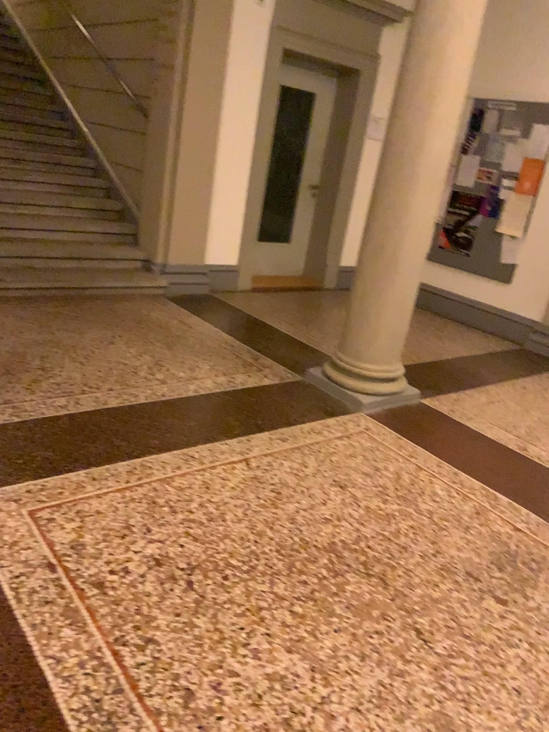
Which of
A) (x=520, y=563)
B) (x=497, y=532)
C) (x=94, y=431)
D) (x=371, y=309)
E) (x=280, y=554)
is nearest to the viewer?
(x=280, y=554)

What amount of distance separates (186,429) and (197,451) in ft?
0.74

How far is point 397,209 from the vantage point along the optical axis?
337 cm

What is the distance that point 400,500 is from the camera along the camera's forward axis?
2705 millimetres

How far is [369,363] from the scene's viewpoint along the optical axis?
3691 millimetres

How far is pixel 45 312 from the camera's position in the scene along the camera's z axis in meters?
4.38

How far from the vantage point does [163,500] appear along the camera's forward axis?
239 centimetres

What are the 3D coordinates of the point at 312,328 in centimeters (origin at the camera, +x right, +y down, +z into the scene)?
(31, -24, 497)

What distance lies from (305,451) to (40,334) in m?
1.99

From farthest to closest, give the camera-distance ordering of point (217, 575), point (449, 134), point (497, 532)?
point (449, 134)
point (497, 532)
point (217, 575)

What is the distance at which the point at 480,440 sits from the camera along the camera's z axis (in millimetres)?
3484

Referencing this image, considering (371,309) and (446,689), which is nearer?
(446,689)

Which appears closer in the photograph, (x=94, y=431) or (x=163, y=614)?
(x=163, y=614)

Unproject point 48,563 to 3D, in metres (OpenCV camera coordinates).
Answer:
(-0.72, 0.66, 1.96)

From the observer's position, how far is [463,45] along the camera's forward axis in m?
3.11

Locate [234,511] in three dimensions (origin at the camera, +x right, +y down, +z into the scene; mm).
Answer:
(-154, 607, 2408)

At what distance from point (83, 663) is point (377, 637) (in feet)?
2.88

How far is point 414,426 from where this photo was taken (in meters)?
3.52

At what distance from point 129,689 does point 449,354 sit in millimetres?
3920

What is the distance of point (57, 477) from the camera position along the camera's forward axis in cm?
241

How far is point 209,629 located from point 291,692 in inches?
12.1

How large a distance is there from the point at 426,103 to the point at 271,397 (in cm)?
180

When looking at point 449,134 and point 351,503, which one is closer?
point 351,503
